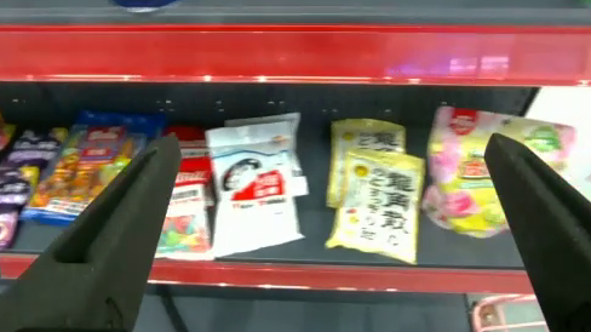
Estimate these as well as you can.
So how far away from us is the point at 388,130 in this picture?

74.1 cm.

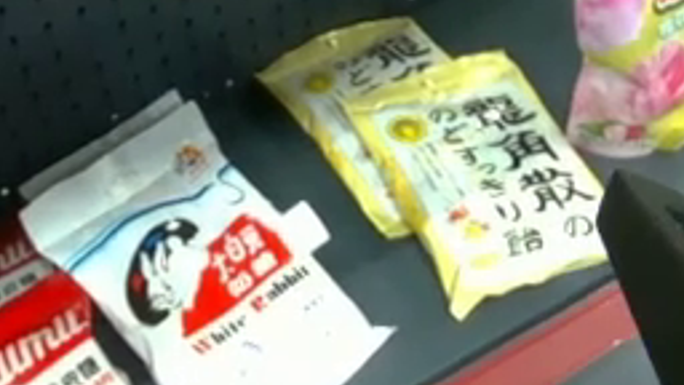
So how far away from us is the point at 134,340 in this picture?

52.1 cm.

